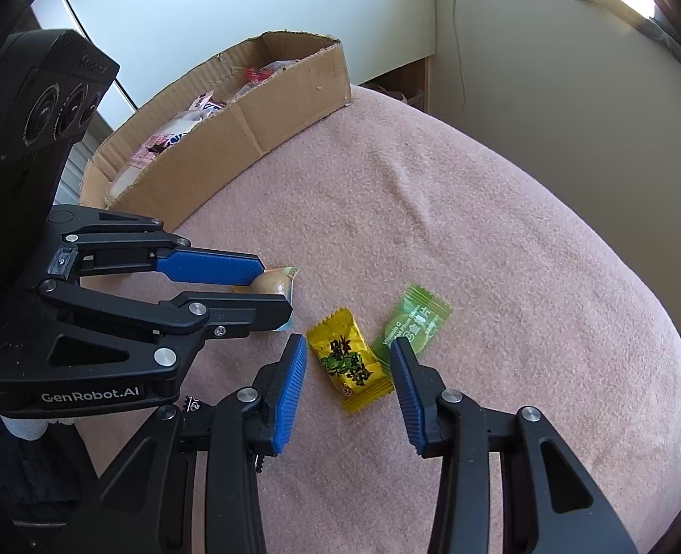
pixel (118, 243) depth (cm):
10.0
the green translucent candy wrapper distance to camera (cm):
12.6
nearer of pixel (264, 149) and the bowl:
not in view
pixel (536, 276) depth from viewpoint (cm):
12.6
